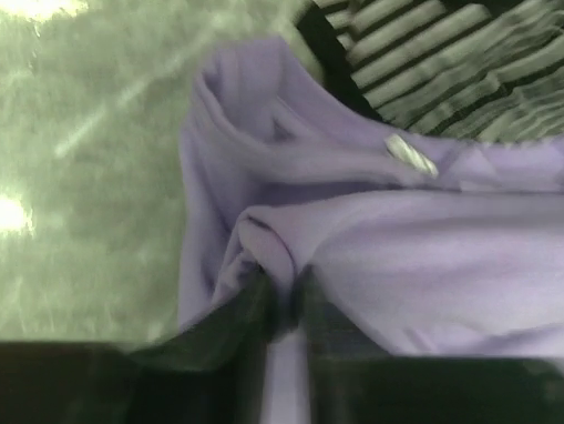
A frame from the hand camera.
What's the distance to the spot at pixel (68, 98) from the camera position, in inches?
Looks like 6.3 inches.
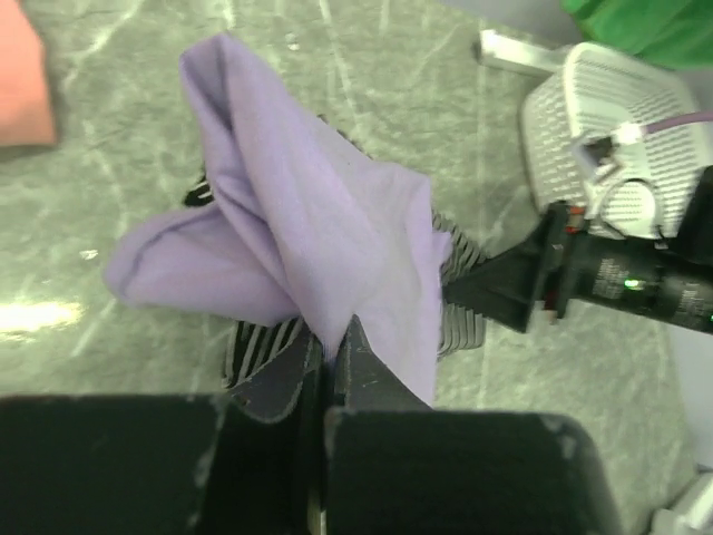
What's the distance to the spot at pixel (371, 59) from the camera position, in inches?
Looks like 17.3 inches.
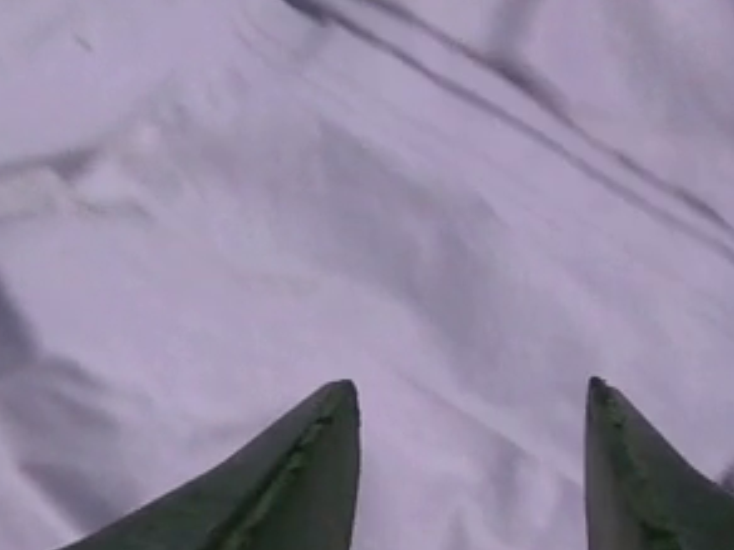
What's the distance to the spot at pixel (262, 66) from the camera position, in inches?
Looks like 12.1 inches.
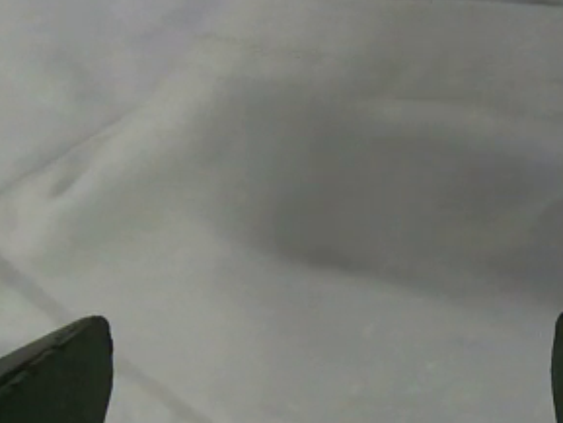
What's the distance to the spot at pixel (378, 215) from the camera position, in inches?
Looks like 7.0 inches.
